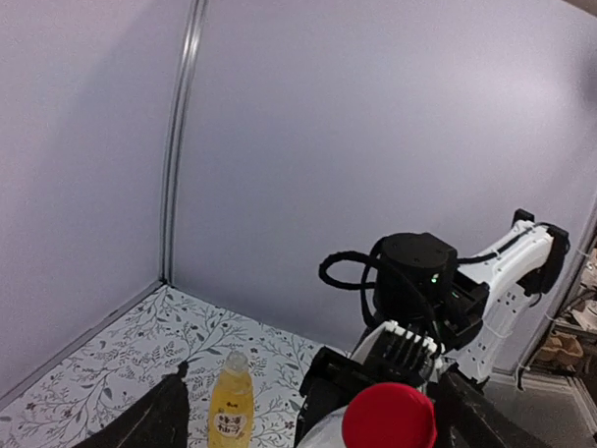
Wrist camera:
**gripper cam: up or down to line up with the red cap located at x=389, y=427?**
Down.

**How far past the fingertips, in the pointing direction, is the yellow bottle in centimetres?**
Roughly 17.4 centimeters.

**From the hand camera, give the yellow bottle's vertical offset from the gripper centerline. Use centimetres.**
Down 32.2 centimeters.

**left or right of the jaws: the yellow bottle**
Left.

